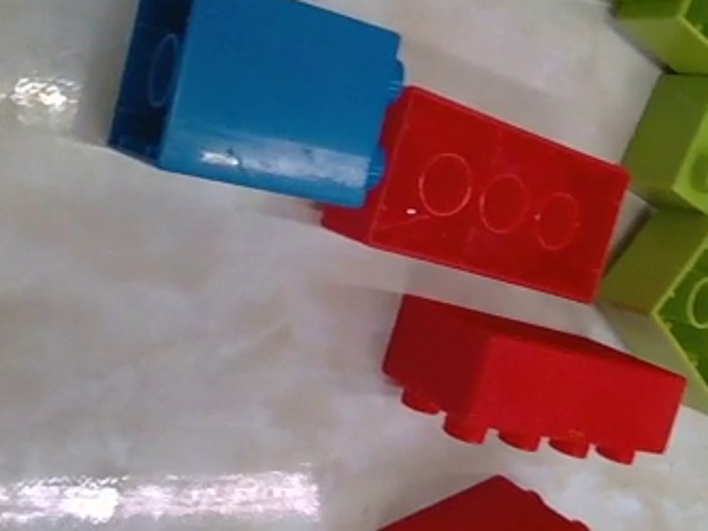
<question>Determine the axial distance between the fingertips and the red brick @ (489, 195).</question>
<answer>~8.5cm</answer>
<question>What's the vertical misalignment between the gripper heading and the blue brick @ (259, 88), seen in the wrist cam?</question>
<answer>up: 2.6cm</answer>
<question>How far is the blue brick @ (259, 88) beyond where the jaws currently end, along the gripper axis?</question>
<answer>~5.8cm</answer>
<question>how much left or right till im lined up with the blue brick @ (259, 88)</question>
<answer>left: 1.0cm</answer>
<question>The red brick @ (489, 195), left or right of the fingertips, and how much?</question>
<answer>right: 3.4cm</answer>
